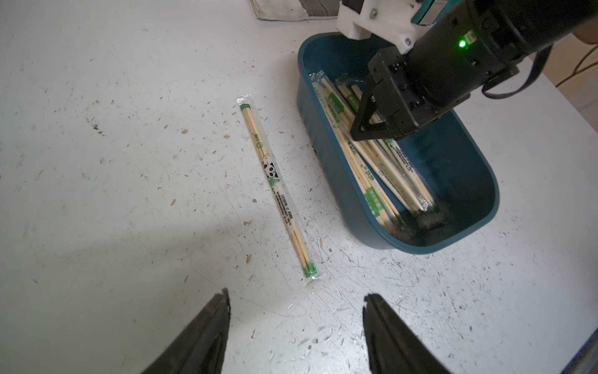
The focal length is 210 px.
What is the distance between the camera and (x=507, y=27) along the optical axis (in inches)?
4.94

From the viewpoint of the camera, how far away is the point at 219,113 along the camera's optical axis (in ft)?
0.828

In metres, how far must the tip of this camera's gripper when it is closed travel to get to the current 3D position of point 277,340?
0.118

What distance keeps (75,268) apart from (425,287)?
331 mm

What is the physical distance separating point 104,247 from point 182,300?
0.264 ft

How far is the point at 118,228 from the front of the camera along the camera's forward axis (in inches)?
7.41

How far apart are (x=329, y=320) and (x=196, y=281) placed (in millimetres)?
127

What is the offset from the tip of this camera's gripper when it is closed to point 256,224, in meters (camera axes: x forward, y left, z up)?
(0.119, 0.043, 0.013)

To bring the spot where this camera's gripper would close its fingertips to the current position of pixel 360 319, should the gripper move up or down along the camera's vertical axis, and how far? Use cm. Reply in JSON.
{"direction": "down", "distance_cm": 7.2}

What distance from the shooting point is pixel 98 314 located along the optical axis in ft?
0.541

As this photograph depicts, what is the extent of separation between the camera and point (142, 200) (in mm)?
201

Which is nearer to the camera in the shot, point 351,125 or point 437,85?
point 437,85

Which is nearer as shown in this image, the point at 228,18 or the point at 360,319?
the point at 360,319

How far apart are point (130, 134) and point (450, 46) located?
0.977 ft

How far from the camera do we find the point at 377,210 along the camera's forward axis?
0.783ft

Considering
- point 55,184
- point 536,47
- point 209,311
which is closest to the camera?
point 209,311

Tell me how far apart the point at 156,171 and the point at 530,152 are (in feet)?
1.815

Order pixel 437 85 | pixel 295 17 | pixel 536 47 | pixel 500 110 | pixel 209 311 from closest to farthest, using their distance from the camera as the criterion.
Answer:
pixel 209 311
pixel 536 47
pixel 437 85
pixel 295 17
pixel 500 110

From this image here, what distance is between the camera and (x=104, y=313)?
166 mm

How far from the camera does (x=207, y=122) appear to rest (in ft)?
0.803

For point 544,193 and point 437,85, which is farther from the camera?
point 544,193

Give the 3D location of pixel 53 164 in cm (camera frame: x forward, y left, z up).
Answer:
(19.6, 23.0, 1.9)

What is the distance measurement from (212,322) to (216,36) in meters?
0.340

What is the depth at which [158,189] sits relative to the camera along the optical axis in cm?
20.7

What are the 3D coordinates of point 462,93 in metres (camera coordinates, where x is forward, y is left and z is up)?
(0.166, -0.130, 0.068)

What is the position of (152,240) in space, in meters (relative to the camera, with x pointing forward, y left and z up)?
(0.191, 0.133, -0.047)

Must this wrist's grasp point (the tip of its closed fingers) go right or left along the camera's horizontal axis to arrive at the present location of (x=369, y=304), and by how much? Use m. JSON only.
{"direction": "right", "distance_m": 0.031}
